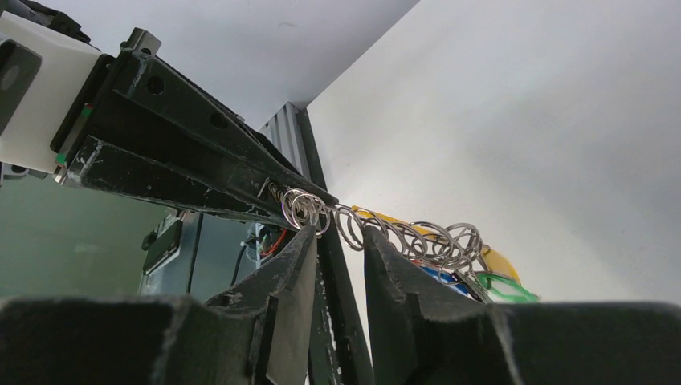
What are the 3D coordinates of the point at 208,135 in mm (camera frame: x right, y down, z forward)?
(-67, -28, 170)

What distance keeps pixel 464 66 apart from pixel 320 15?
327mm

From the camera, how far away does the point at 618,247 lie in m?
0.265

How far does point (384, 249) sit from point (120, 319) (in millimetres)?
85

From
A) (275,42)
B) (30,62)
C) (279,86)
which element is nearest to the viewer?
(30,62)

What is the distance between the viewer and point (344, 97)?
2.068 feet

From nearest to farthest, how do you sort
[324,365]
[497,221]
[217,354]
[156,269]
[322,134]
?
[217,354]
[497,221]
[324,365]
[322,134]
[156,269]

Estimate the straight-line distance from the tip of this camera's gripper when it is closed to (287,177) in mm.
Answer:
55

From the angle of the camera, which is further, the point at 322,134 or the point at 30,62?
the point at 322,134

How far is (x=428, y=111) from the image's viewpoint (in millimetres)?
472

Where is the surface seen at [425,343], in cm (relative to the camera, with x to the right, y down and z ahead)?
(1.1, 2.1, 4.8)

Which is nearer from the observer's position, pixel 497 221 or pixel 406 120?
pixel 497 221

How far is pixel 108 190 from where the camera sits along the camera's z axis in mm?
150

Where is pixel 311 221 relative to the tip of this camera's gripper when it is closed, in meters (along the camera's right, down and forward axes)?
(-0.015, -0.002, 0.036)

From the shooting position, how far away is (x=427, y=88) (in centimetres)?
49.4

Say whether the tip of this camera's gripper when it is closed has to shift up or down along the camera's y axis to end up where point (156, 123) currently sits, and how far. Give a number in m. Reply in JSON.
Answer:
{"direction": "up", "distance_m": 0.050}

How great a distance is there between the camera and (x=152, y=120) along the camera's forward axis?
0.534 ft

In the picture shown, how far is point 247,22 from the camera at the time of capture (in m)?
0.638

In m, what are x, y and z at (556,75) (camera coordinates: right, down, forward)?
(0.228, -0.125, 0.367)

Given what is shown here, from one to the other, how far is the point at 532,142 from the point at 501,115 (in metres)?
0.054

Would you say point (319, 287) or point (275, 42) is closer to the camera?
point (319, 287)

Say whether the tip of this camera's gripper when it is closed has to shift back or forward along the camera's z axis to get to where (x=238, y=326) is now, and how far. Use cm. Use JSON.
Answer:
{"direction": "back", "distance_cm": 10.7}

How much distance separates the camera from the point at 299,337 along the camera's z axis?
0.257 feet

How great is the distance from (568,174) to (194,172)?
0.314 m

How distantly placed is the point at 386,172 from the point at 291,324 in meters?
0.413

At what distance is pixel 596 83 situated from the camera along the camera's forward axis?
13.16 inches

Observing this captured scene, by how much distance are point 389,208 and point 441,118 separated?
137 mm
